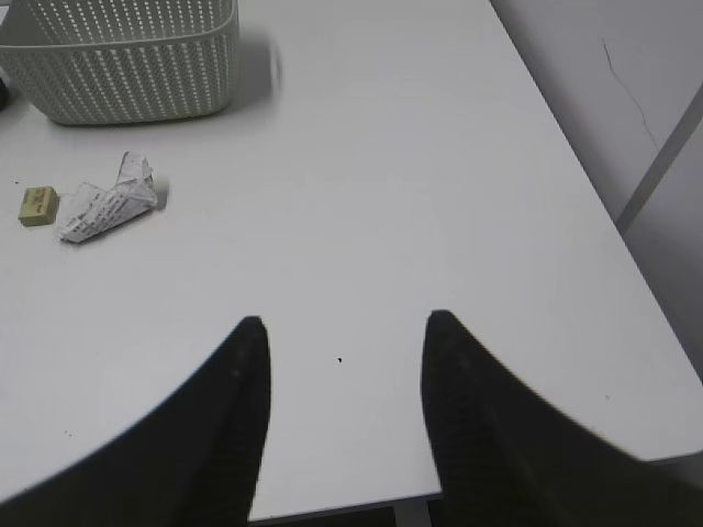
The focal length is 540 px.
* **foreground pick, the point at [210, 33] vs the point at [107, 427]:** the point at [107, 427]
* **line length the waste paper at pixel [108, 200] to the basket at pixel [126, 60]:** 115 mm
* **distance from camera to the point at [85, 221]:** 412 mm
